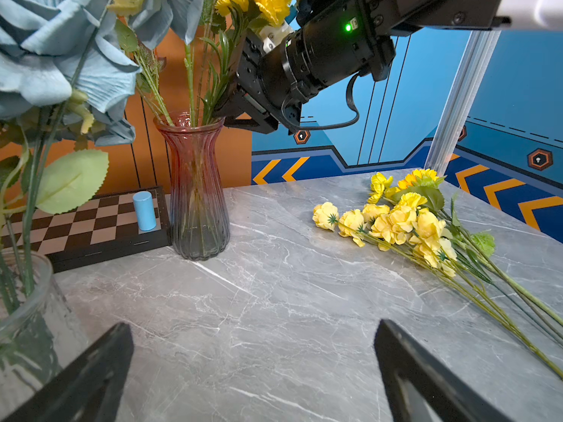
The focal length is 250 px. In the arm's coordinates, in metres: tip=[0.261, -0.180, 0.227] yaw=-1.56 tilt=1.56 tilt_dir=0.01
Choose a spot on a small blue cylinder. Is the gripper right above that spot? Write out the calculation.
Small blue cylinder: pixel (143, 197)
Going straight down, the gripper lands: below the picture
Error right in the picture ~ -0.176 m
Error up in the picture ~ 0.303 m
Picture right, in the arm's axes = (cos(yaw), sin(yaw)) = (cos(-1.56), sin(-1.56)) = (0.011, -1.000)
Picture up, in the arm's axes = (-sin(yaw), cos(yaw)) = (1.000, 0.011)
Move = error right * picture right + error up * picture up = -0.176 * (0.011, -1.000) + 0.303 * (1.000, 0.011) = (0.301, 0.179) m
Goal = tip + move = (0.261, -0.180) + (0.301, 0.179) = (0.562, -0.001) m
Distance to move = sqrt(0.301**2 + 0.179**2) = 0.350 m
Lined up (within 0.02 m)? 0.350 >= 0.02, so no
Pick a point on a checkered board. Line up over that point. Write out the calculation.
Checkered board: pixel (90, 235)
Going straight down, the gripper lands: below the picture
Error right in the picture ~ -0.262 m
Error up in the picture ~ 0.281 m
Picture right, in the arm's axes = (cos(yaw), sin(yaw)) = (cos(-1.56), sin(-1.56)) = (0.011, -1.000)
Picture up, in the arm's axes = (-sin(yaw), cos(yaw)) = (1.000, 0.011)
Move = error right * picture right + error up * picture up = -0.262 * (0.011, -1.000) + 0.281 * (1.000, 0.011) = (0.278, 0.265) m
Goal = tip + move = (0.261, -0.180) + (0.278, 0.265) = (0.539, 0.085) m
Distance to move = sqrt(0.278**2 + 0.265**2) = 0.384 m
Lined up before moving (within 0.02 m)? 0.384 >= 0.02, so no
